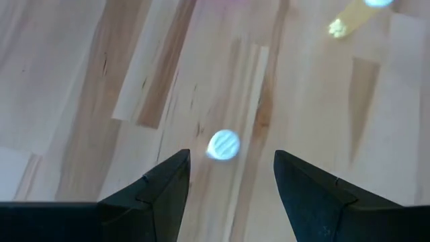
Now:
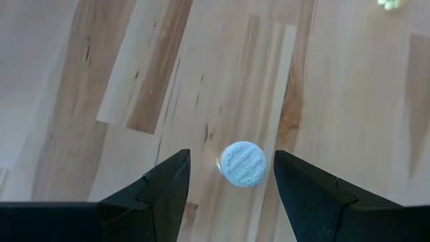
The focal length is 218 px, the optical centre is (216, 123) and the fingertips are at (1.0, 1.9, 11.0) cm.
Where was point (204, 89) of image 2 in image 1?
[197, 95]
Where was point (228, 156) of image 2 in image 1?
[215, 140]
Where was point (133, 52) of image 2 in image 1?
[141, 65]
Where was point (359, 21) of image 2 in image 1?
[316, 45]
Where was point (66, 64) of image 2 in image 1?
[87, 74]
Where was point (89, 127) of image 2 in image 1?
[105, 124]
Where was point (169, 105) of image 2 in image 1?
[170, 107]
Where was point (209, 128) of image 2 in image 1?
[200, 125]
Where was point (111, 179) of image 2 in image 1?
[123, 169]
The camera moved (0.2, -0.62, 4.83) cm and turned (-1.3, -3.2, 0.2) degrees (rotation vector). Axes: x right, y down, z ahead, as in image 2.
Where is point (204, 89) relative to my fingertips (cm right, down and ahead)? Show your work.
Same point in image 1: (197, 95)
Lens distortion: small
Without the rotation = (197, 95) rotated by (1.3, 3.2, -0.2) degrees = (209, 90)
Parallax in x = 209 − 204 = 5 px, too small to triangulate
Estimated depth ≈ 16.7 cm
Right of the camera = (x − centre x) × depth / focal length = (204 − 216) × 16.7 / 218 = -0.9 cm
Down from the camera = (y − centre y) × depth / focal length = (89 − 123) × 16.7 / 218 = -2.6 cm
From the fingertips = (right, down, depth) − fingertips = (-0.9, -2.6, 16.7) − (1.0, 1.9, 11.0) = (-1.9, -4.5, 5.7) cm
Would closing now pinch that exact spot? no
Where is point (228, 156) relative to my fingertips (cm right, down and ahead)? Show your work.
Same point in image 1: (215, 140)
Lens distortion: small
Without the rotation = (215, 140) rotated by (1.3, 3.2, -0.2) degrees = (227, 135)
Parallax in y = 135 − 156 = -21 px
Pixels from centre = 135 − 123 = 12 px
Depth = (focal length × move down − pixels from centre × move ahead) / parallax = (218 × (-0.62) − 12 × 4.83) / (-21) = (-135.16 − 57.96) / (-21) = -193.12 / (-21) = 9.2 cm
Right of the camera = (x − centre x) × depth / focal length = (228 − 216) × 9.2 / 218 = 0.5 cm
Down from the camera = (y − centre y) × depth / focal length = (156 − 123) × 9.2 / 218 = 1.4 cm
From the fingertips = (right, down, depth) − fingertips = (0.5, 1.4, 9.2) − (1.0, 1.9, 11.0) = (-0.5, -0.5, -1.8) cm
Would closing now pinch that exact spot? maybe
